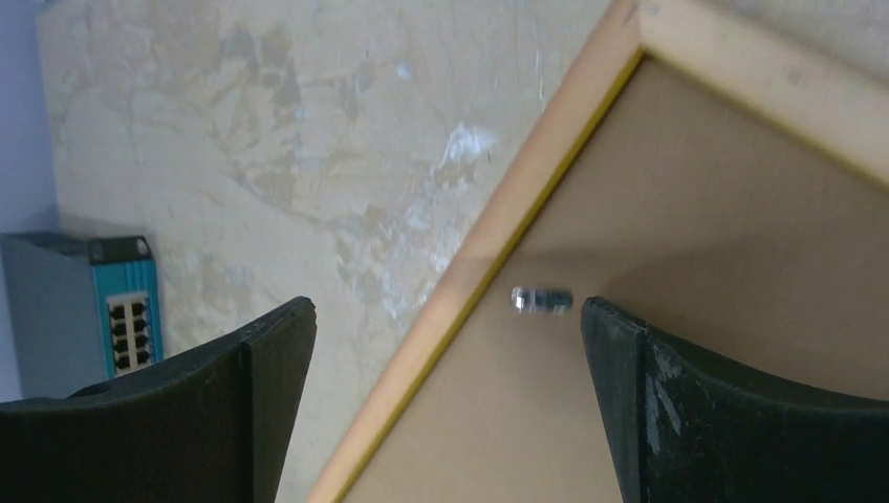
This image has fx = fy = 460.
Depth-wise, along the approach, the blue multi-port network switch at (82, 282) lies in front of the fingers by 0.127 m.
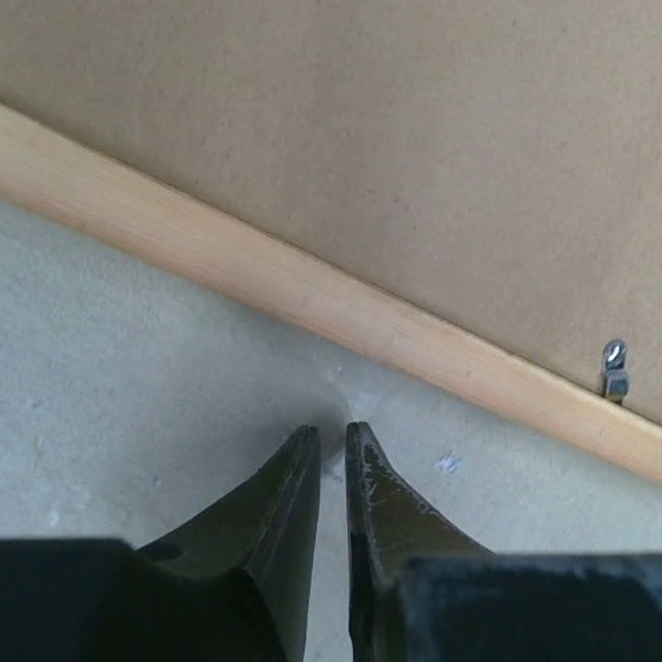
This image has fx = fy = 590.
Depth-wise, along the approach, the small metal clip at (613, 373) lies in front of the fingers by 0.028 m.
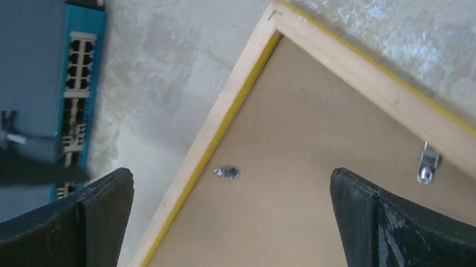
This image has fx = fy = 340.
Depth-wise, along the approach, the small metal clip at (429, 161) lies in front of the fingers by 0.021 m.
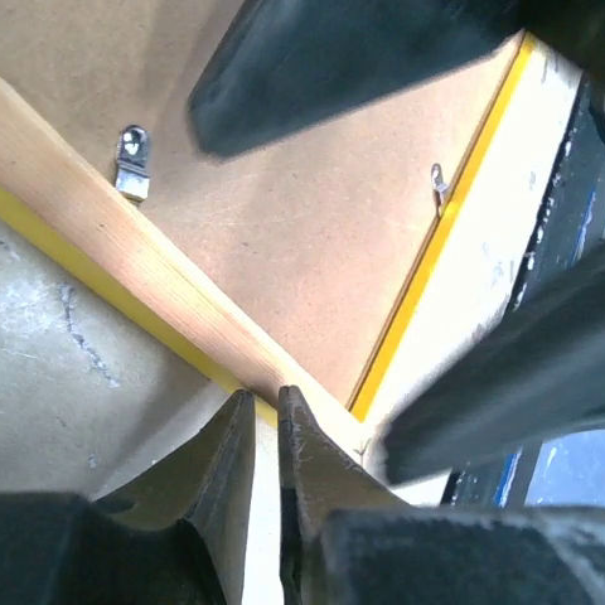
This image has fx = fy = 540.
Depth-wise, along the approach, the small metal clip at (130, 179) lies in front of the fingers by 0.024 m.
